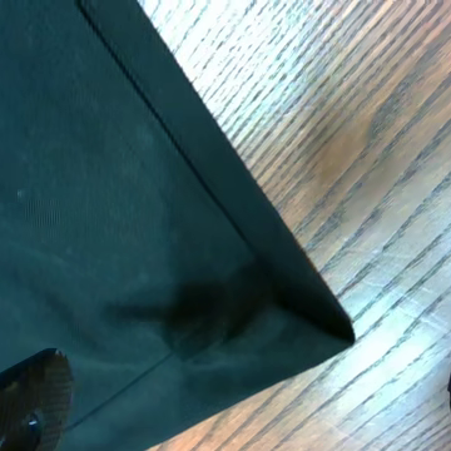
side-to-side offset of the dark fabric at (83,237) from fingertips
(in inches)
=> 2.8 in to the left
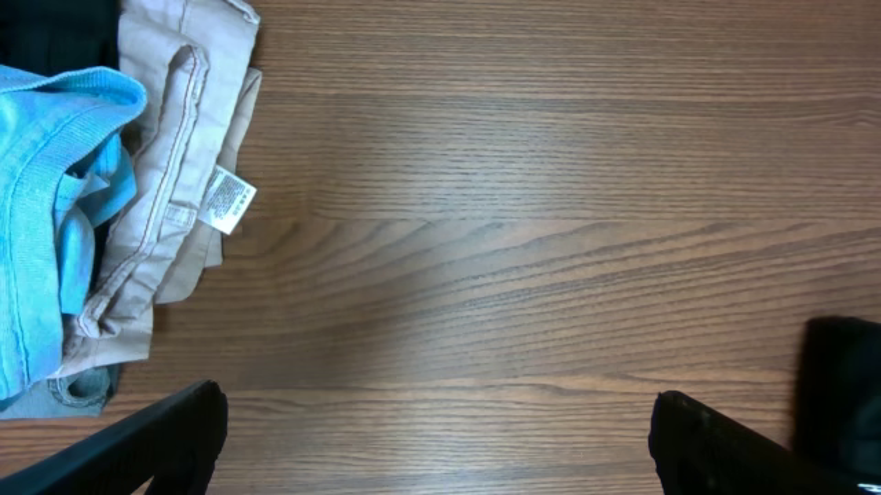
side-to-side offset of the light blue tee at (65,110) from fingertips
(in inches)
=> 6.1 in to the left
